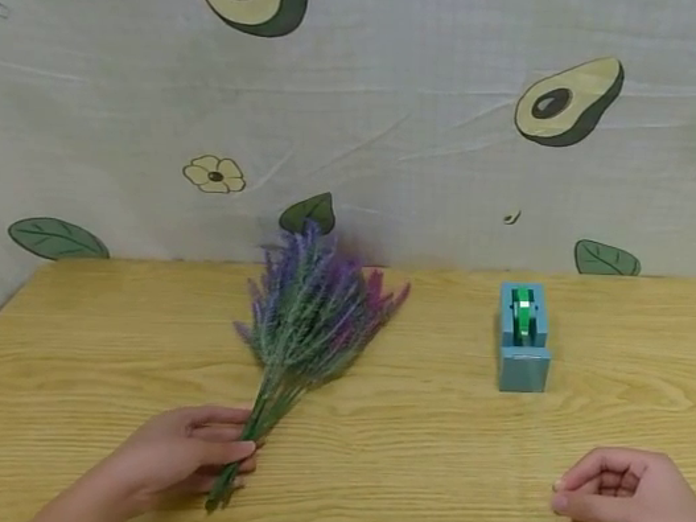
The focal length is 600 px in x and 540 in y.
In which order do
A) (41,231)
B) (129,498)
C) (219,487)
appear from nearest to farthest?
(129,498) → (219,487) → (41,231)

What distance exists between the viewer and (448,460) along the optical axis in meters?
0.51

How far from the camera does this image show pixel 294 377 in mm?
581

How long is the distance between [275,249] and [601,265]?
38.3cm

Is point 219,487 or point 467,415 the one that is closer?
point 219,487

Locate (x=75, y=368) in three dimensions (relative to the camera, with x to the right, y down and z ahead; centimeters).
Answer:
(-25.1, 11.5, 65.2)

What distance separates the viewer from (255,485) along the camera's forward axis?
51.4 cm

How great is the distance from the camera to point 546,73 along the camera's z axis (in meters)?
0.50

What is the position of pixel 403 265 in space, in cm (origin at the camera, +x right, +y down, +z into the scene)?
(6.6, 0.7, 73.3)

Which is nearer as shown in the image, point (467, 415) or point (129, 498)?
point (129, 498)

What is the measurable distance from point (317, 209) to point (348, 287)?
103 millimetres

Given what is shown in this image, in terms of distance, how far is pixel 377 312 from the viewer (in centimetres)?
64.7

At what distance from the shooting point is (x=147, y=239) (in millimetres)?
758

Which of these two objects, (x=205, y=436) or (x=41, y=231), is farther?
(x=41, y=231)

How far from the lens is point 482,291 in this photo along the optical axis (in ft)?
2.26

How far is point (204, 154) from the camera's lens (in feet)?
2.12

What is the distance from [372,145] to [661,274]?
1.264 feet

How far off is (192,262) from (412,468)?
0.40m

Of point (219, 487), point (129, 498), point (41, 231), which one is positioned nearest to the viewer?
point (129, 498)

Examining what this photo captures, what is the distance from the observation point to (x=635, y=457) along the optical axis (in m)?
0.36

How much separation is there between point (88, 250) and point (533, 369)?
1.841ft

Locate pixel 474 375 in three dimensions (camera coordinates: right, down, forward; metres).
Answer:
(0.121, 0.125, 0.576)

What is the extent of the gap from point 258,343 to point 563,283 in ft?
1.14
